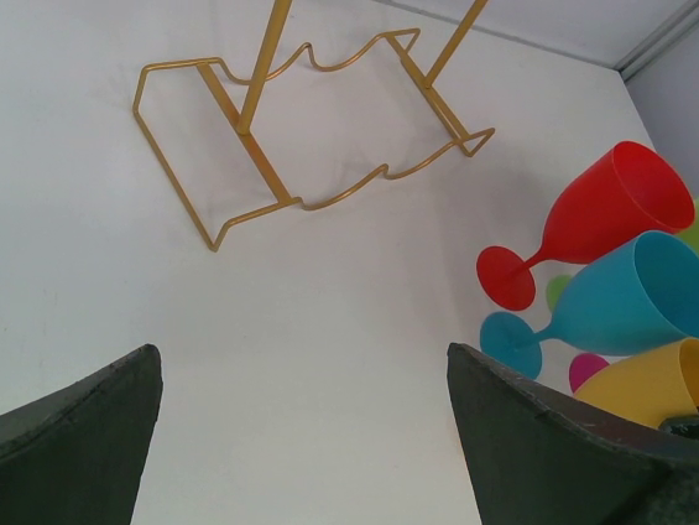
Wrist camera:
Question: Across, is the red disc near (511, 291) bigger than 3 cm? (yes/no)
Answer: yes

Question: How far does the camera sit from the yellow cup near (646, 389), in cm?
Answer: 28.8 cm

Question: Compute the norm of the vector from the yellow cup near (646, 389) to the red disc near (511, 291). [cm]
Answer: 22.0 cm

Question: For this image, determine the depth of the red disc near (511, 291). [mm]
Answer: 498 mm

